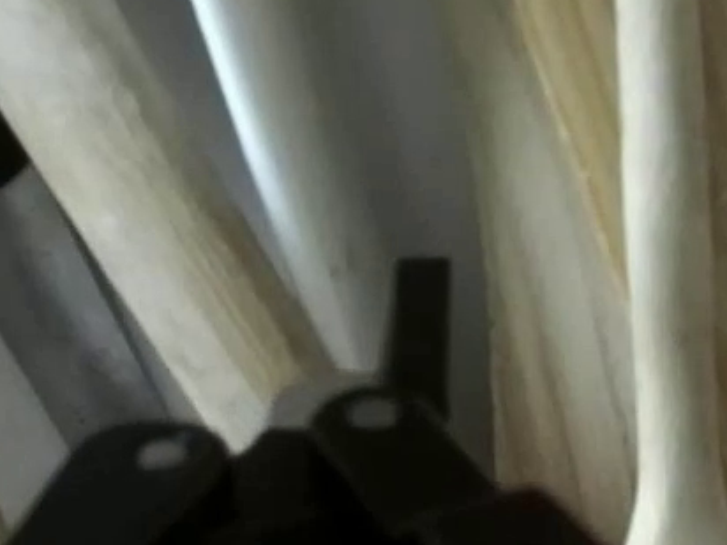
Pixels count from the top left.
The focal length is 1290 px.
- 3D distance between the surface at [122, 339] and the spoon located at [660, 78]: 11.5 centimeters.
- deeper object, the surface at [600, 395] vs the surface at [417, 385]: The surface at [600, 395].
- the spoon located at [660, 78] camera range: 17.1 centimeters.
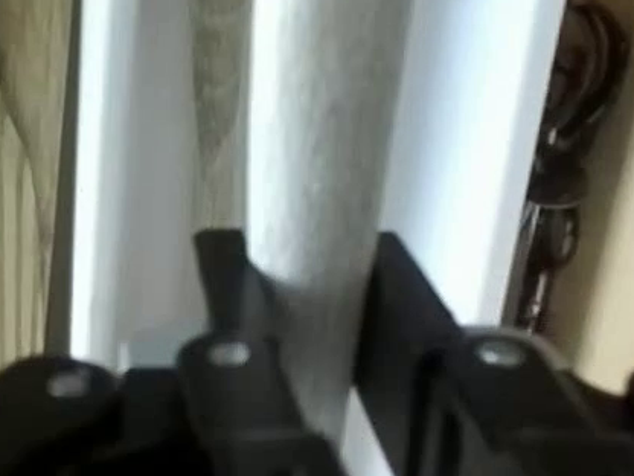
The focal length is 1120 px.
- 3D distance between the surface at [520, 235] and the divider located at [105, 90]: 11.3 centimeters.
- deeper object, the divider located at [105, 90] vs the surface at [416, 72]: The surface at [416, 72].
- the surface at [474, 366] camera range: 13.2 centimeters.
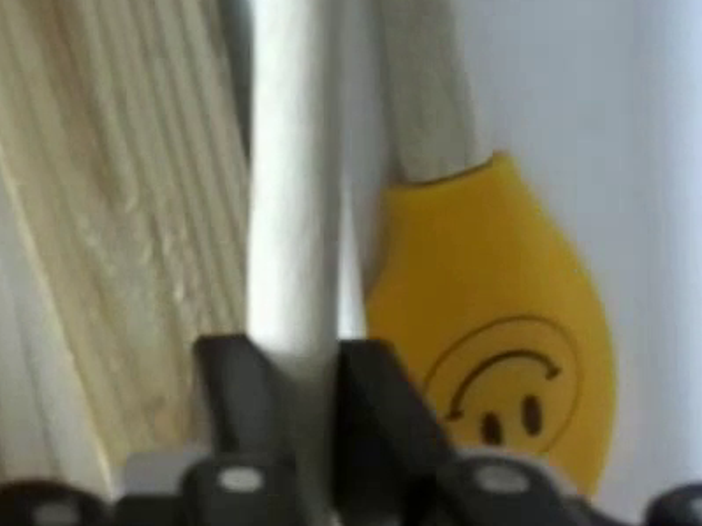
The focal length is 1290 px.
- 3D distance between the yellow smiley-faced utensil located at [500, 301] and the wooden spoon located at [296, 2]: 12.8 centimeters.
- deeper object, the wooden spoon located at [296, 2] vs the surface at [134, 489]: The wooden spoon located at [296, 2].
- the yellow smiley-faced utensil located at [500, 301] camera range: 27.8 centimeters.
